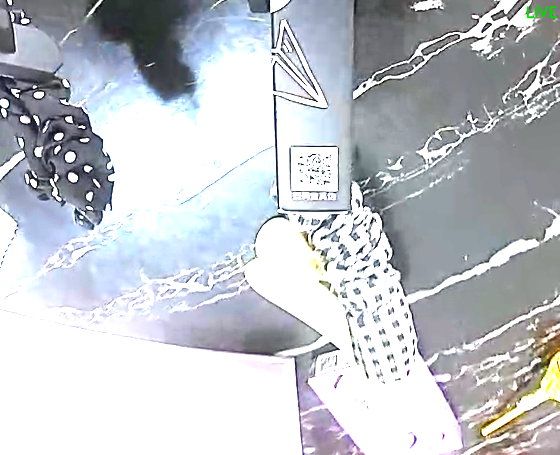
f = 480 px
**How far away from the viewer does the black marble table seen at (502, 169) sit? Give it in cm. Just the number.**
17.3

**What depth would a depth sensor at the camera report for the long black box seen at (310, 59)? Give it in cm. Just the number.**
10.0

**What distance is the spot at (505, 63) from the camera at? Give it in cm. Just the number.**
15.4

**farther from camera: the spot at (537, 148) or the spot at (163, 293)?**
spot at (163, 293)

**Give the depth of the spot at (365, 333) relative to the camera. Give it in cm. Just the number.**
17.4

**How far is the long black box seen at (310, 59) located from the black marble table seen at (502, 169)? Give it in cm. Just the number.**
11.0

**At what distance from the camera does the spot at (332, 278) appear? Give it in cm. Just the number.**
17.3

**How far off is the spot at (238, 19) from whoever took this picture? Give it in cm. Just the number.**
16.2

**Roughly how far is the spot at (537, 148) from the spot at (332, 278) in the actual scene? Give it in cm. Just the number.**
9.4

